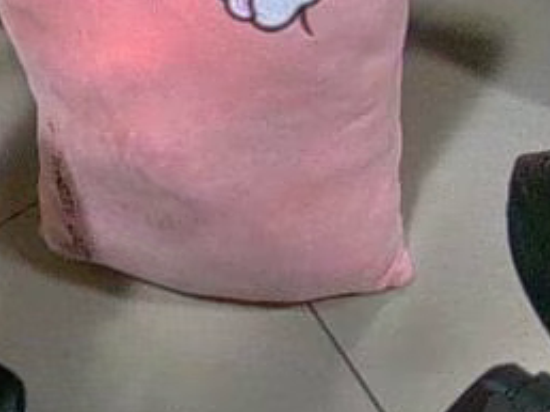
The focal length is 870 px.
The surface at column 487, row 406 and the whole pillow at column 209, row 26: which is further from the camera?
whole pillow at column 209, row 26
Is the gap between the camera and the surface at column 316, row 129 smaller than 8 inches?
No.
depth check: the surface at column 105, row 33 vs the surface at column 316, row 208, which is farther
surface at column 316, row 208
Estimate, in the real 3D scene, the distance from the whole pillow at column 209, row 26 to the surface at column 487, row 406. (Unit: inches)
8.6
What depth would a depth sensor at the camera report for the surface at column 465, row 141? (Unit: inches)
26.0
